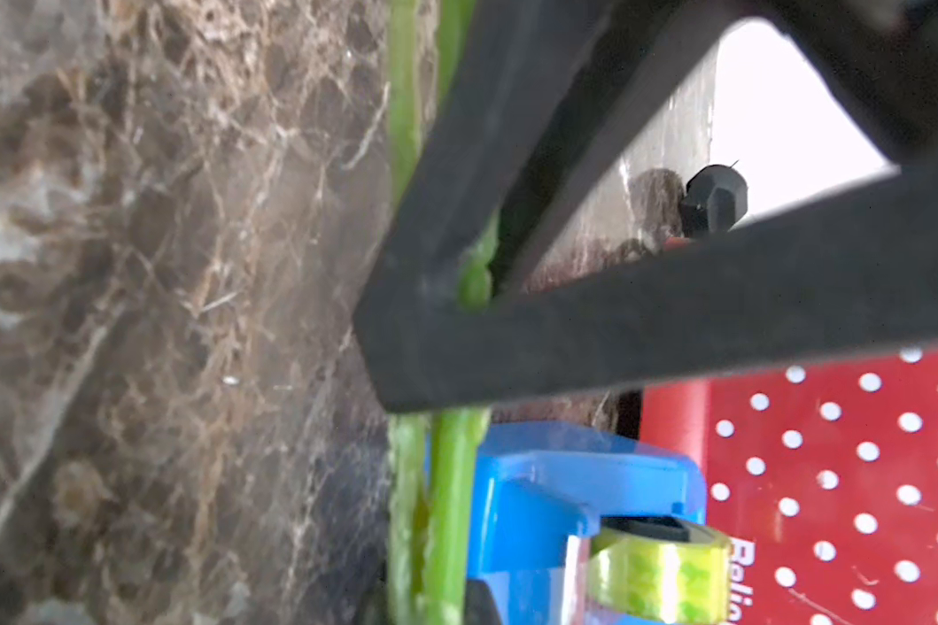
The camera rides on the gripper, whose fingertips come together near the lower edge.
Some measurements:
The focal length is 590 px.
1. distance left right from fingers to the blue tape dispenser at pixel (551, 540) in inches?
right 1.0 in
2. How far forward must the end effector still travel before its fingertips draw level with the blue tape dispenser at pixel (551, 540) in inches?
~1.1 in
